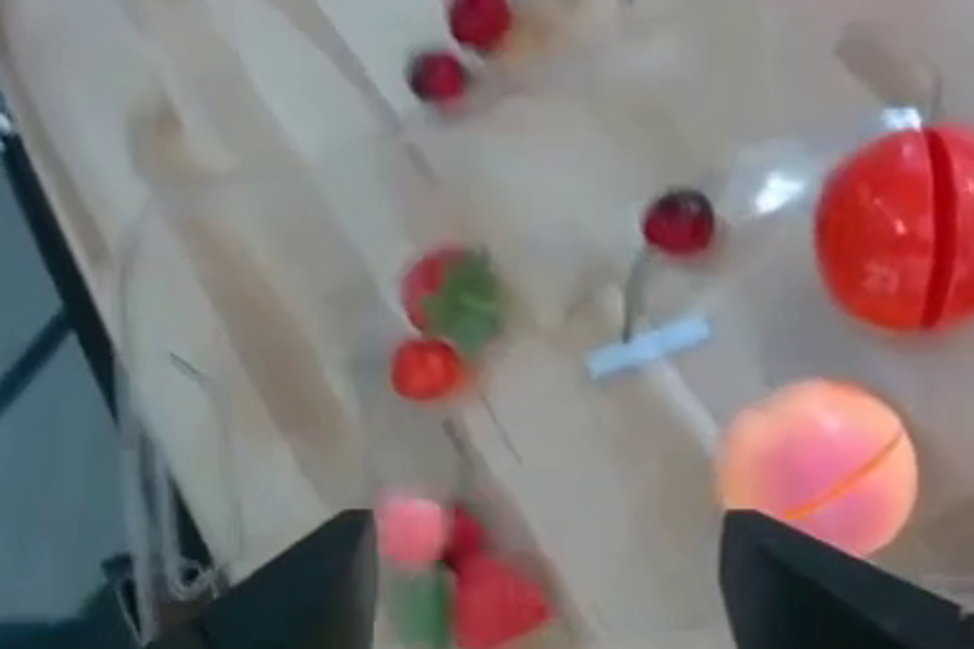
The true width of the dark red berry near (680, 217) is 0.9in.
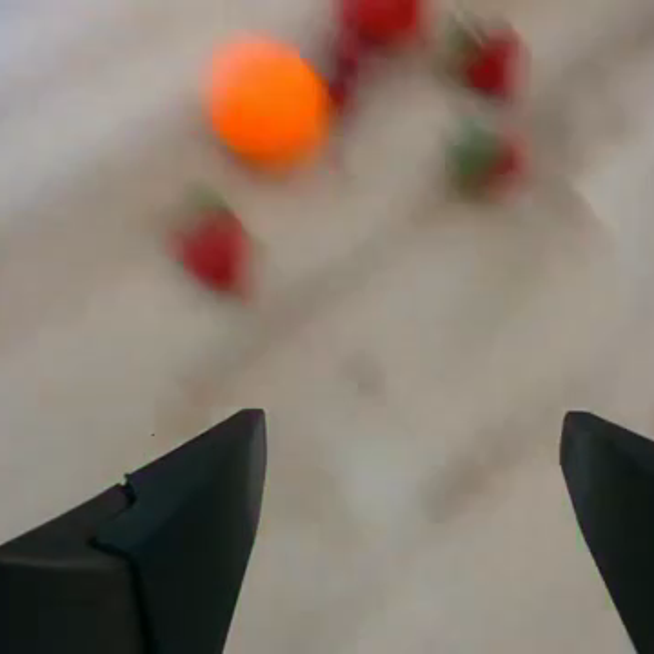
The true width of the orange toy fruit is 2.0in.
